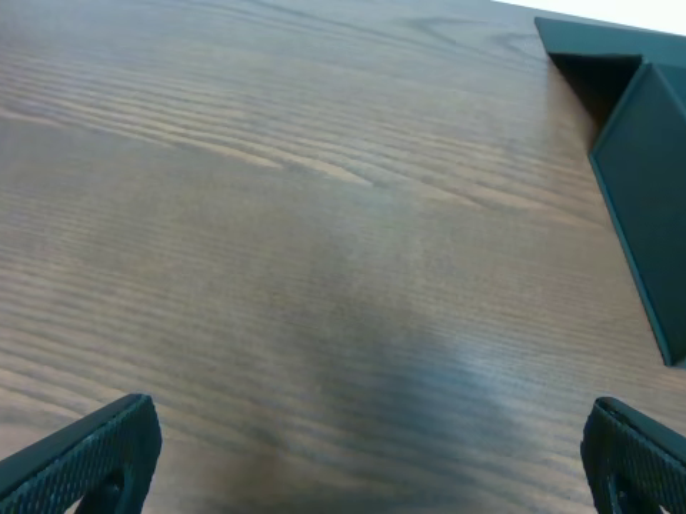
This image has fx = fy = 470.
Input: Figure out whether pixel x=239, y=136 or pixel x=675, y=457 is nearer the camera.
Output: Pixel x=675, y=457.
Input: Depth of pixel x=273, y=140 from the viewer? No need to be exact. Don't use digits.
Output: Three hundred thirty-three millimetres.
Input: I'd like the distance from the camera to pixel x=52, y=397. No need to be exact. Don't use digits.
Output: Two hundred twelve millimetres.
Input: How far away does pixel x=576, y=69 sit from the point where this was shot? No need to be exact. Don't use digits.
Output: Four hundred thirty-three millimetres.
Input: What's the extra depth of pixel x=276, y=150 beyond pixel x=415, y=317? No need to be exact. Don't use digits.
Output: Seventy-eight millimetres.
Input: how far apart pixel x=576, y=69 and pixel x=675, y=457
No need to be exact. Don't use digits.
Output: Four hundred fifty-nine millimetres.
